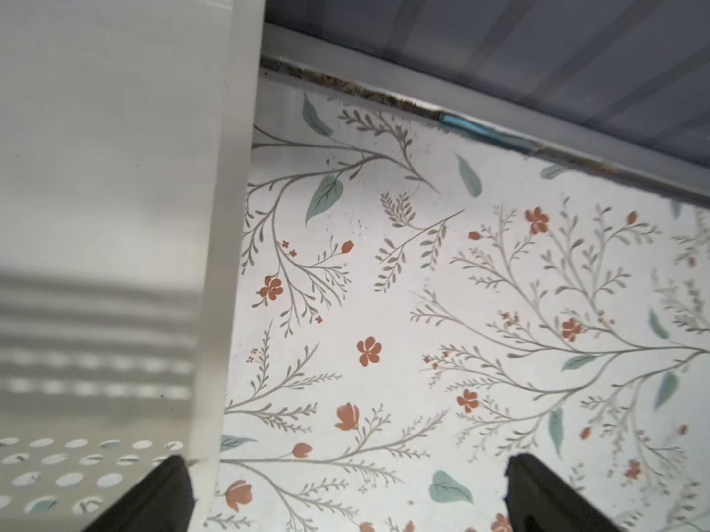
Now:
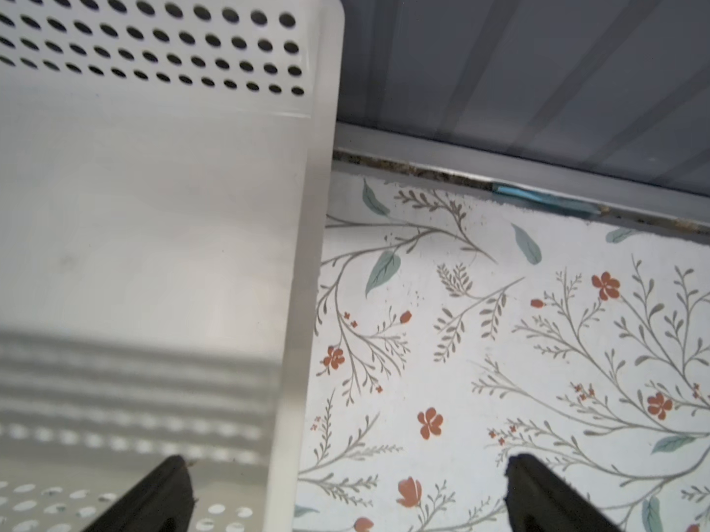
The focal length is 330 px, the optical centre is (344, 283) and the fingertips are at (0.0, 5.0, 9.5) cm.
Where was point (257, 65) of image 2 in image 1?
out of view
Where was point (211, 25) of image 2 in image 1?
out of view
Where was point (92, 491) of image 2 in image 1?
out of view
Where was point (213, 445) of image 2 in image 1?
[138, 382]
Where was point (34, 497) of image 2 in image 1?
out of view
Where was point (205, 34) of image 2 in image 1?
out of view
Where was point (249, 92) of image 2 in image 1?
out of view
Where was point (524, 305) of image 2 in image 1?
[462, 237]
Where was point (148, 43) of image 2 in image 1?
out of view
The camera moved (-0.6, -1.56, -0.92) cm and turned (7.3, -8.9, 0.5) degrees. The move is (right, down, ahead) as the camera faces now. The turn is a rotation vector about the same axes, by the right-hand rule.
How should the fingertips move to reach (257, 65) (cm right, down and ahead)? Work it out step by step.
Match in image 1: out of view, so can't triangulate
Depth by eye ≈ 19.8 cm
Right of the camera ≈ -5.2 cm
Down from the camera ≈ -12.3 cm
Offset = (right, down, depth) − fingertips = (-5.2, -12.3, 19.8) − (0.0, 5.0, 9.5) = (-5.2, -17.3, 10.3) cm
Between the fingers? no
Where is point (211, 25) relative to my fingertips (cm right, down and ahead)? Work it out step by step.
Match in image 1: out of view, so can't triangulate
Depth by eye ≈ 17.6 cm
Right of the camera ≈ -7.1 cm
Down from the camera ≈ -13.0 cm
Offset = (right, down, depth) − fingertips = (-7.1, -13.0, 17.6) − (0.0, 5.0, 9.5) = (-7.1, -18.0, 8.1) cm
Between the fingers? no
